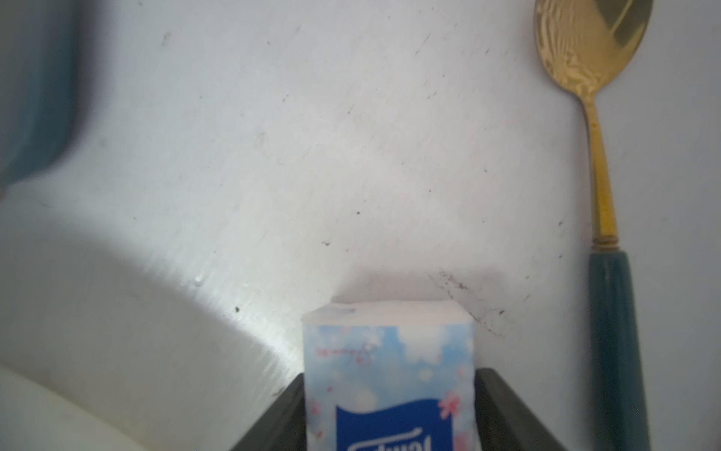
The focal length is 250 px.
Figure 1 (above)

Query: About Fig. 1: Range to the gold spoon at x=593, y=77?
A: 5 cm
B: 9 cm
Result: B: 9 cm
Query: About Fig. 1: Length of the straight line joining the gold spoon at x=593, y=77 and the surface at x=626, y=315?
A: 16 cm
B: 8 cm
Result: B: 8 cm
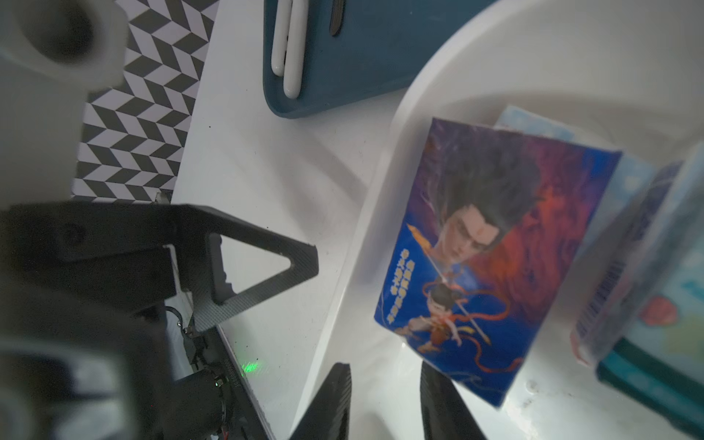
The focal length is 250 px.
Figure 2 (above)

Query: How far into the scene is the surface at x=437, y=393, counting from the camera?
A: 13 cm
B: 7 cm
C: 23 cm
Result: B: 7 cm
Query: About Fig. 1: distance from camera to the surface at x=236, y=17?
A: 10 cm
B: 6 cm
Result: A: 10 cm
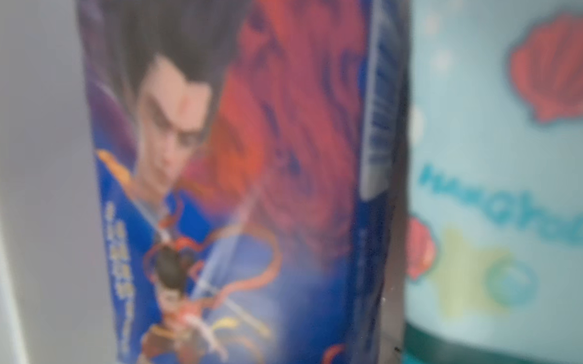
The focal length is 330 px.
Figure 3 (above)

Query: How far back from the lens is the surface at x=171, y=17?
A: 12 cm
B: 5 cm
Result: B: 5 cm
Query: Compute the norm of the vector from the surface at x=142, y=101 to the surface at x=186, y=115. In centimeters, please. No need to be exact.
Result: 1 cm
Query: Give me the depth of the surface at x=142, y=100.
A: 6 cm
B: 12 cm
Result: A: 6 cm
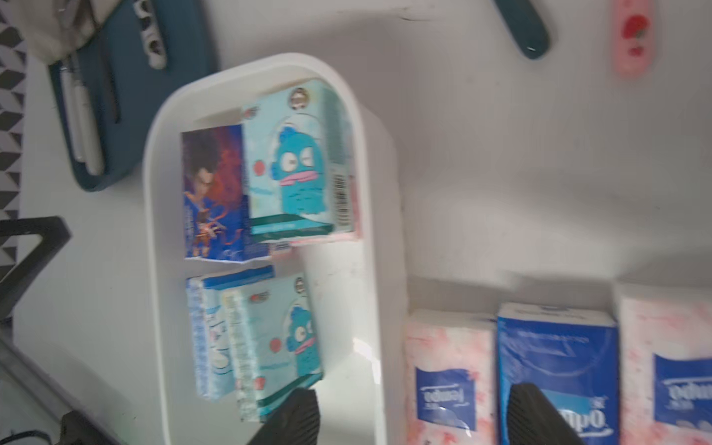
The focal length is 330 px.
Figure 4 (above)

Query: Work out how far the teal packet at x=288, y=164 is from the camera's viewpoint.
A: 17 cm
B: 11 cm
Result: A: 17 cm
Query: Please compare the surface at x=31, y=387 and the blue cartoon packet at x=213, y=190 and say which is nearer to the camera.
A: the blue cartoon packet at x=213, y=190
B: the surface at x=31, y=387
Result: A: the blue cartoon packet at x=213, y=190
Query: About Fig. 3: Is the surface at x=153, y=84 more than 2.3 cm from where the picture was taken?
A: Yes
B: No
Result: A: Yes
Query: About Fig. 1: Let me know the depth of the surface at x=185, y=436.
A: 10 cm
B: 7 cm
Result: A: 10 cm
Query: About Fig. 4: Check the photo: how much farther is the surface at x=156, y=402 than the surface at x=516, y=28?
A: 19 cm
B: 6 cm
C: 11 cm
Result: A: 19 cm
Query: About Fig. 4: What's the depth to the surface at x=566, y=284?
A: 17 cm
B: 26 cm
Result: A: 17 cm
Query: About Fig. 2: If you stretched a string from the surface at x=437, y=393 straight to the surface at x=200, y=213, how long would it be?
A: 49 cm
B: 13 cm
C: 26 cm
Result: B: 13 cm
